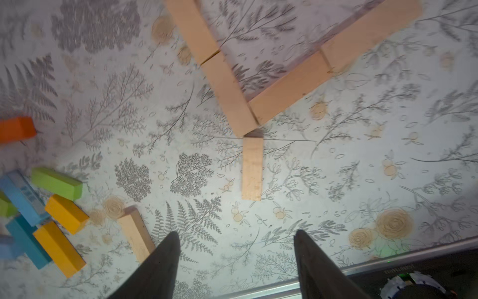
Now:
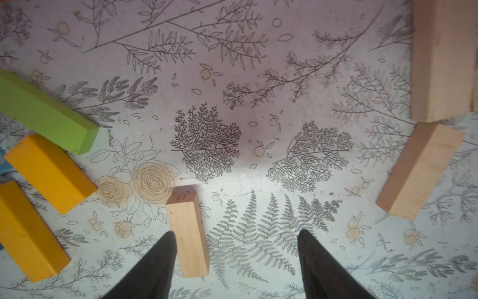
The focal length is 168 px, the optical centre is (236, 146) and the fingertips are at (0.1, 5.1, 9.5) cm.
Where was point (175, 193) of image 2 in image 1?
[125, 212]
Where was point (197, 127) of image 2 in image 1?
[126, 171]
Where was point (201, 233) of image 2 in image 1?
[141, 234]
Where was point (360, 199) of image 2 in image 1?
[231, 193]
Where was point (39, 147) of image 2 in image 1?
[57, 200]
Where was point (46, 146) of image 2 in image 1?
[59, 199]
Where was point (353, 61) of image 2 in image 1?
[191, 114]
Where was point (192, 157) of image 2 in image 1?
[128, 189]
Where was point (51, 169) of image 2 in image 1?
[63, 210]
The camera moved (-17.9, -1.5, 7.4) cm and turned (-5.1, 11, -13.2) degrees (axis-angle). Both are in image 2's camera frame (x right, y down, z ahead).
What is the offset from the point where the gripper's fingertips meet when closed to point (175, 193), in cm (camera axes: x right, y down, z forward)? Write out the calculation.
In image 1: (125, 212)
Lens distortion: small
Corrected for the turn = (125, 212) rotated by (5.1, -11, 13.2) degrees = (62, 171)
Parallax in x = 62 - 175 = -113 px
Pixels from centre = 62 - 236 = -174 px
Depth = (focal length · move right - pixels from centre · move ahead) / parallax = (168 · (-17.9) - (-174) · 7.4) / (-113) = (-3007.2 - (-1287.6)) / (-113) = -1719.6 / (-113) = 15.2 cm
Right of the camera ≈ -5.5 cm
Down from the camera ≈ 3.9 cm
Offset = (right, down, depth) - fingertips = (-5.5, 3.9, 15.2) - (0.1, 5.1, 9.5) = (-5.6, -1.2, 5.7) cm
Between the fingers? no
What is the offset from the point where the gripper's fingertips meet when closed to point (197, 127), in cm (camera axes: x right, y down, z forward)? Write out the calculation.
In image 1: (126, 171)
Lens distortion: small
Corrected for the turn = (126, 171) rotated by (5.1, -11, 13.2) degrees = (72, 125)
Parallax in x = 72 - 197 = -125 px
Pixels from centre = 72 - 236 = -164 px
Depth = (focal length · move right - pixels from centre · move ahead) / parallax = (168 · (-17.9) - (-164) · 7.4) / (-125) = (-3007.2 - (-1213.6)) / (-125) = -1793.6 / (-125) = 14.3 cm
Right of the camera = (x - centre x) · depth / focal length = (197 - 236) · 14.3 / 168 = -3.3 cm
Down from the camera = (y - centre y) · depth / focal length = (127 - 146) · 14.3 / 168 = -1.6 cm
Offset = (right, down, depth) - fingertips = (-3.3, -1.6, 14.3) - (0.1, 5.1, 9.5) = (-3.4, -6.7, 4.8) cm
Between the fingers? no
